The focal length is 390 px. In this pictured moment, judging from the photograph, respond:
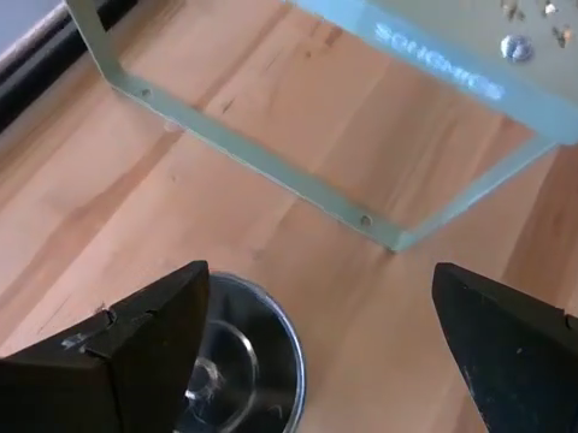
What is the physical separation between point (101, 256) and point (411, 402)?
200 mm

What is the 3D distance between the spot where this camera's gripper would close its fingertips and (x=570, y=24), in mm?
109

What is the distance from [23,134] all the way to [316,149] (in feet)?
0.64

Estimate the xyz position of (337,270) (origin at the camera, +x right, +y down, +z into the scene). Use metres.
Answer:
(0.030, 0.033, 0.242)

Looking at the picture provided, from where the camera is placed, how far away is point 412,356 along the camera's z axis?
0.23m

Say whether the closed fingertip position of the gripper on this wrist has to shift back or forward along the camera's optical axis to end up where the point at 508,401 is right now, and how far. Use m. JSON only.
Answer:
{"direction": "back", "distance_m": 0.034}

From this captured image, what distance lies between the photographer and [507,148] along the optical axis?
0.28 metres

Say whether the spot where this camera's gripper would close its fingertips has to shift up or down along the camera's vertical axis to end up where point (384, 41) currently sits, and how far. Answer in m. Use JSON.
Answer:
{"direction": "up", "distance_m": 0.073}

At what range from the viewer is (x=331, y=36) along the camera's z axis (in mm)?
303

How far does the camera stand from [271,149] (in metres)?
0.27

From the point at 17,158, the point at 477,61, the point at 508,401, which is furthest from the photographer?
the point at 17,158

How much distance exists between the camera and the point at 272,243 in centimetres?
24.5

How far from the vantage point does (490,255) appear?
252mm

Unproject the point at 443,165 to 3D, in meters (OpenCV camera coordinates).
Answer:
(0.108, -0.036, 0.272)

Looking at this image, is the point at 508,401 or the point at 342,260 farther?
the point at 342,260

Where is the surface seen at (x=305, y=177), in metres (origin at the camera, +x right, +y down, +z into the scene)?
(0.011, -0.026, 0.260)

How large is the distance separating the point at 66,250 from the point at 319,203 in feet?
0.52

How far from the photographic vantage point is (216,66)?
28.6cm

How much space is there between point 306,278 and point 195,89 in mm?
155

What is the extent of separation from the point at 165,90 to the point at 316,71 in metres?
0.11

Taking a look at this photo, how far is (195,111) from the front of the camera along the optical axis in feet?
0.90

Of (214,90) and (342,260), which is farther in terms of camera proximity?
(214,90)

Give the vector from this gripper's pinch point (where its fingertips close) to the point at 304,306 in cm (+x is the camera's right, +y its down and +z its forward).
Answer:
(-0.1, 3.3, 12.4)

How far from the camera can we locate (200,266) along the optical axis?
0.335 ft

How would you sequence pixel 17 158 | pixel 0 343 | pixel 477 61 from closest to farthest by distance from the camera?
pixel 477 61 → pixel 0 343 → pixel 17 158

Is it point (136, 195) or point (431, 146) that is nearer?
point (136, 195)

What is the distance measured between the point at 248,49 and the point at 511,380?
0.915 feet
